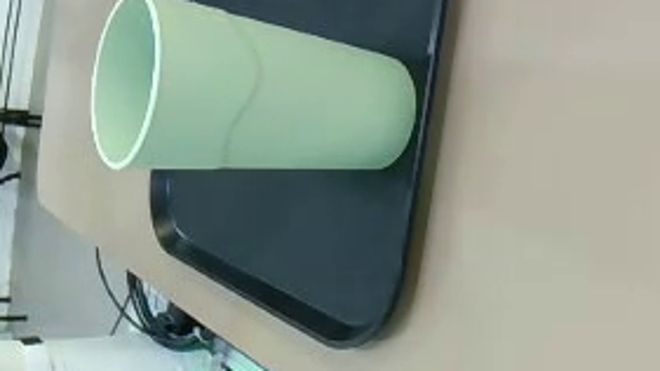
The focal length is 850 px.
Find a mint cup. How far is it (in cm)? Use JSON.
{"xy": [198, 85], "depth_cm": 37.6}
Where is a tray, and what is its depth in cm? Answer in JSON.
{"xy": [308, 243], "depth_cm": 54.8}
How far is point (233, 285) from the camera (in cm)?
59.6
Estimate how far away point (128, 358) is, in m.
0.956
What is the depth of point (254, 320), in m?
0.597
